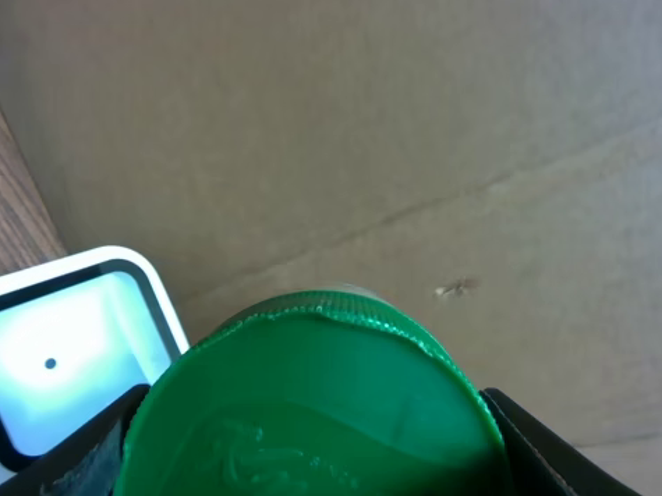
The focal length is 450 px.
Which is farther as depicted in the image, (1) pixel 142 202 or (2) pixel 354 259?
(1) pixel 142 202

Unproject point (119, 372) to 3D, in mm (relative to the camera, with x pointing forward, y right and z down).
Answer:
(211, -100, 59)

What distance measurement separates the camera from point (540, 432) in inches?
2.82

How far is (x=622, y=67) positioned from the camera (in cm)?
19.6

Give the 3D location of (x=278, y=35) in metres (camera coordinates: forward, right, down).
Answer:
(0.242, -0.029, -0.115)

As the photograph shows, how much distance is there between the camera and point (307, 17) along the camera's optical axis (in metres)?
0.235

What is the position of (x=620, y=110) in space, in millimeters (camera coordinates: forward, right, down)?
(199, 128, -61)

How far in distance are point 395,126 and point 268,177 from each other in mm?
78

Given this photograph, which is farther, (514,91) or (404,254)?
(404,254)

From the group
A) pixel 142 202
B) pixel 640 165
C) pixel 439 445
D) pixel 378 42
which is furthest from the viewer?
pixel 142 202

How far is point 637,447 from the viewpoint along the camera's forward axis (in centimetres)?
22.7

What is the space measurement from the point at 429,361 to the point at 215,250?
224 millimetres

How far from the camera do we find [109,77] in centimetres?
28.3

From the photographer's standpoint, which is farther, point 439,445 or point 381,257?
point 381,257

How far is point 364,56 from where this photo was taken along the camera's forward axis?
0.754 feet

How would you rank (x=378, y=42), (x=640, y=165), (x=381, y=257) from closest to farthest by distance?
(x=640, y=165) < (x=378, y=42) < (x=381, y=257)

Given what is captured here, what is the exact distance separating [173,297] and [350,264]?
0.414 ft

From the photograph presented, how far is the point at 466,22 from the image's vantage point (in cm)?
21.1

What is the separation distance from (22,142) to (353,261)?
23.5 centimetres

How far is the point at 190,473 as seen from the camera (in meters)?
0.078

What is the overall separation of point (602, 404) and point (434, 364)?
0.200 meters

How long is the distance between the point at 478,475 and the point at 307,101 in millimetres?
209

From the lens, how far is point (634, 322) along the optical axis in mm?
215
